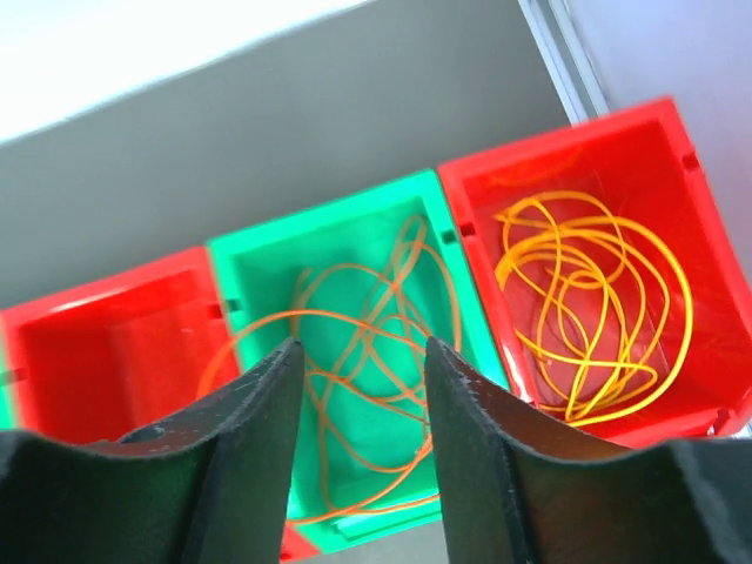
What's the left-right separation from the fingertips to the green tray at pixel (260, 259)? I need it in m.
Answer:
left 0.059 metres
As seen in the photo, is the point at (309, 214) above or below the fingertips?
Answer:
above
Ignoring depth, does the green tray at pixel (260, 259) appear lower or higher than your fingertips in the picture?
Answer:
higher
